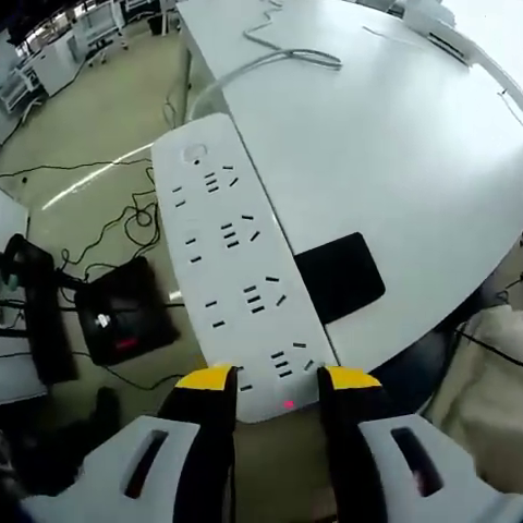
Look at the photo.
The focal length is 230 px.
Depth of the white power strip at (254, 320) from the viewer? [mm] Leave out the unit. 128
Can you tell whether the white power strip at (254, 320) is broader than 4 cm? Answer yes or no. Yes
